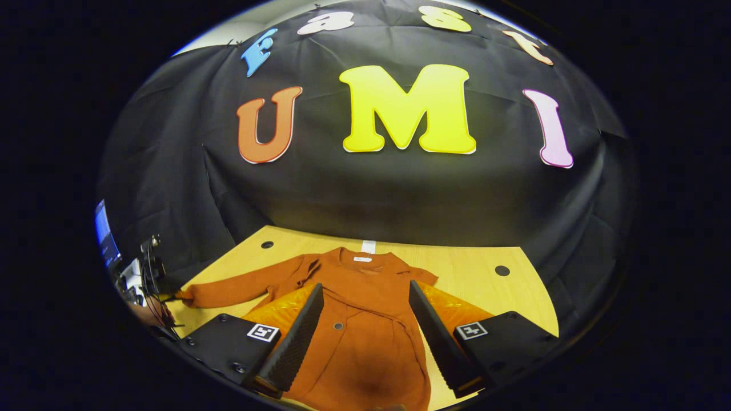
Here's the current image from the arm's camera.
**Question:** From the camera, how far is the spot at pixel 285,252 in mm? Number only.
**Answer:** 602

**Question:** How far away from the viewer does the spot at pixel 302,259 sit in mm? Number only.
**Answer:** 561

**Question:** distance from camera to the spot at pixel 465,242 in mm? Number only.
**Answer:** 574

**Question:** Is the spot at pixel 457,188 more than 800 mm from where the picture was taken?
**Answer:** no

**Question:** i need the depth for the spot at pixel 269,207
Give it in mm. Number only.
**Answer:** 689

**Question:** In this photo, does the spot at pixel 286,329 lie less than 30 mm from the point the shot was taken from?
**Answer:** no

**Question:** How far off is the spot at pixel 446,323 from whoever took this picture in mm? Number only.
**Answer:** 79

